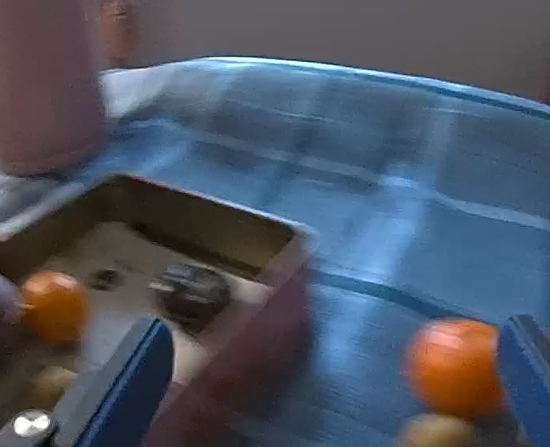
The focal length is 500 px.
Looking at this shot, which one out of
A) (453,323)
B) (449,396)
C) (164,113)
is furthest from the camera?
(164,113)

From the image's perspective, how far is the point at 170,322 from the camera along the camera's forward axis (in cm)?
25.3

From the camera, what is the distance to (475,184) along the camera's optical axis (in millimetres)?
332

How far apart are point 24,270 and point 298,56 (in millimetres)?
1244

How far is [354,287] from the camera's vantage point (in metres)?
0.270

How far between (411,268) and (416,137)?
136mm

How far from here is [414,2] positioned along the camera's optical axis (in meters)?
1.486

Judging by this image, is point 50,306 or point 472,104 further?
point 472,104

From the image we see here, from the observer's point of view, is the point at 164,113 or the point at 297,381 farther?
the point at 164,113

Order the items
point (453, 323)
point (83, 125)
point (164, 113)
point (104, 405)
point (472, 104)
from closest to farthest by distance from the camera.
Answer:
point (104, 405)
point (453, 323)
point (472, 104)
point (83, 125)
point (164, 113)

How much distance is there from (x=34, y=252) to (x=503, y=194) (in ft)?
1.020

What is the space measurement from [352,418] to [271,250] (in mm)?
102

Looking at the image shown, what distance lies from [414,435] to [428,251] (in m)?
0.139

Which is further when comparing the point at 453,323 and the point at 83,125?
the point at 83,125

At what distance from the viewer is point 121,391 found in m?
0.089

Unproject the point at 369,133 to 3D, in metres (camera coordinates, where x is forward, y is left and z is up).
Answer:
(0.383, -0.075, 0.072)

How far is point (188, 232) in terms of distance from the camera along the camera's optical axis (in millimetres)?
299

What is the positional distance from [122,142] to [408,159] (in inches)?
10.47

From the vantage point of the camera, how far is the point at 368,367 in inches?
8.73

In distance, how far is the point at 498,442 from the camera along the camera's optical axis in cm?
18.0

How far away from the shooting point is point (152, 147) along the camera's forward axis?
1.410 feet

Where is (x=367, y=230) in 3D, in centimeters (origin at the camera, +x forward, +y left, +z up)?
(31.5, -6.0, -0.5)

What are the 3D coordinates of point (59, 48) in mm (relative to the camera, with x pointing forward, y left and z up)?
(389, 196, 150)
